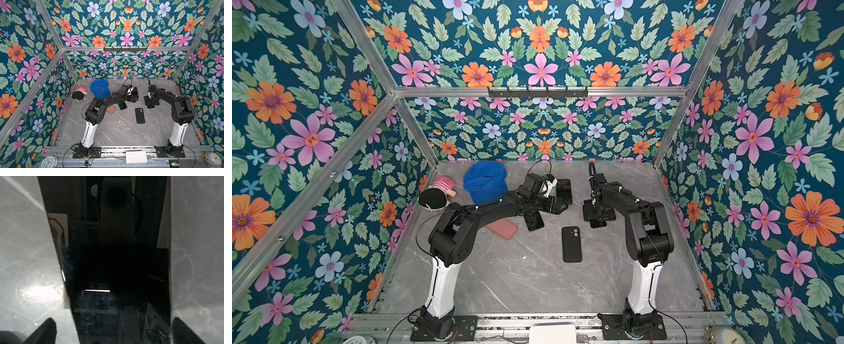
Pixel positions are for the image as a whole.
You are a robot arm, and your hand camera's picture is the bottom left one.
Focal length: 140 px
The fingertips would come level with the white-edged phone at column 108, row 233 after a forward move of 0.020 m.
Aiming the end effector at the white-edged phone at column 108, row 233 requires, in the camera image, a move up.
